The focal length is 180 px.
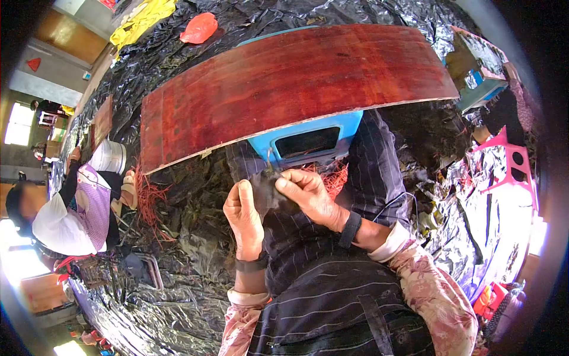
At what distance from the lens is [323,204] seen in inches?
11.21

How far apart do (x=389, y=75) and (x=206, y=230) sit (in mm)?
847

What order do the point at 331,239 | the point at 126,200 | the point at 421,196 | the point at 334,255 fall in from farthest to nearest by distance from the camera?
the point at 126,200 > the point at 421,196 > the point at 331,239 > the point at 334,255

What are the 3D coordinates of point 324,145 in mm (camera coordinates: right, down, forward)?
(227, -136, 769)

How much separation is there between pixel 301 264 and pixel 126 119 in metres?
1.485

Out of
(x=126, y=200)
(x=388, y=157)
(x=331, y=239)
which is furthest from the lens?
(x=126, y=200)

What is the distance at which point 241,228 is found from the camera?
0.290 m

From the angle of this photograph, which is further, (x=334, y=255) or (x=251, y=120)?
(x=251, y=120)

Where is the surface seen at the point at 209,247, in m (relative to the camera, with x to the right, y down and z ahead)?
(-0.280, 0.314, 0.733)

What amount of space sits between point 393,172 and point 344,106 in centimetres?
23.6

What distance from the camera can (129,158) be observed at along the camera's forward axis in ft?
3.224

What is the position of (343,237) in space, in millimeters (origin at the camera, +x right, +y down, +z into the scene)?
(124, 108, 292)

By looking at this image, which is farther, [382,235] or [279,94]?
[279,94]

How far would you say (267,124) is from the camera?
13.70 inches

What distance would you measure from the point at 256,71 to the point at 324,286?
435 millimetres

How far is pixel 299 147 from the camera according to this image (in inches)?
31.37

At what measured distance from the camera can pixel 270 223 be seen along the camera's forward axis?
1.514 ft

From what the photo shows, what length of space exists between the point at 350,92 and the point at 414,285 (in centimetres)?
36.0

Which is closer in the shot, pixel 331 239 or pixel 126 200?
pixel 331 239

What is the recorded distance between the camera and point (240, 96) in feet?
1.194

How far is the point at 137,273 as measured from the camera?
87.2 cm

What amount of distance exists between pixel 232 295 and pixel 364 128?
57.9 centimetres

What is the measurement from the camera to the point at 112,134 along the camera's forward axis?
99.5 cm
